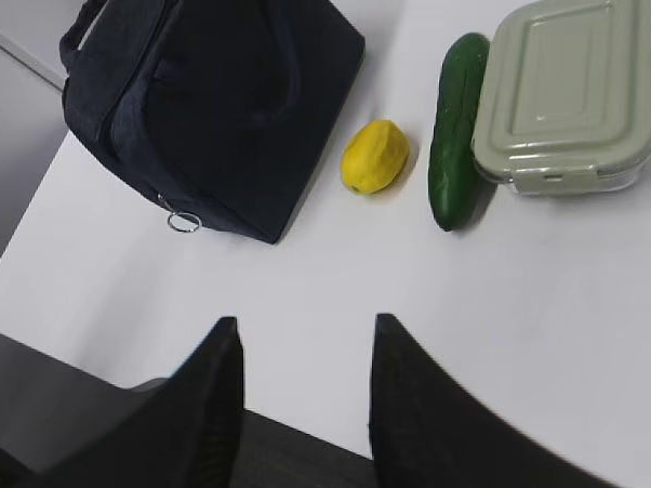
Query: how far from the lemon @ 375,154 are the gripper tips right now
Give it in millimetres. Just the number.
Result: 319
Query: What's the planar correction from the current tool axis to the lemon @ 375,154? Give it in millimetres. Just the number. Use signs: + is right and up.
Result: [64, -39]
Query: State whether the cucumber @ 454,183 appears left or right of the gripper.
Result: right
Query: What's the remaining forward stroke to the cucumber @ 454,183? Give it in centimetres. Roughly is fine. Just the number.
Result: 26
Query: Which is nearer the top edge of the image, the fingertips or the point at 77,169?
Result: the point at 77,169
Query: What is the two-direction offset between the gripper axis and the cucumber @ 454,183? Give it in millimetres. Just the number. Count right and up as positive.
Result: [112, -46]
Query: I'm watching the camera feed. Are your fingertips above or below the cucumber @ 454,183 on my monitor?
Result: below
